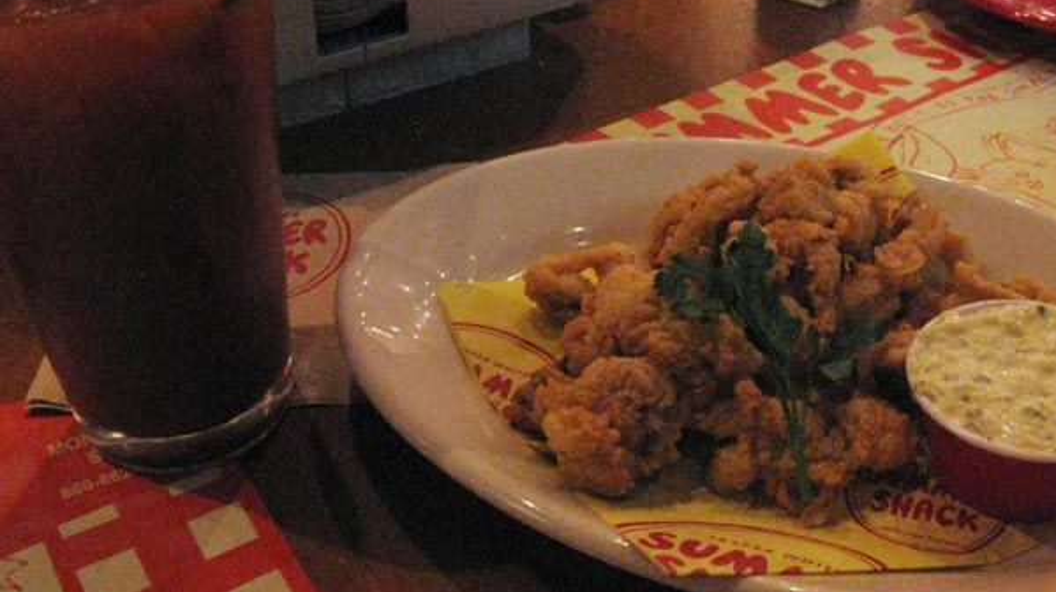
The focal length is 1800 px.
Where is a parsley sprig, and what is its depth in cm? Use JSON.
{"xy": [764, 325], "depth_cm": 50.0}
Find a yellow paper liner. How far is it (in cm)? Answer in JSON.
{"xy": [767, 531], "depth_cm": 48.4}
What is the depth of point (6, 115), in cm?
47.0
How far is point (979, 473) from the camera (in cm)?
49.2
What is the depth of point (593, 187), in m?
0.63
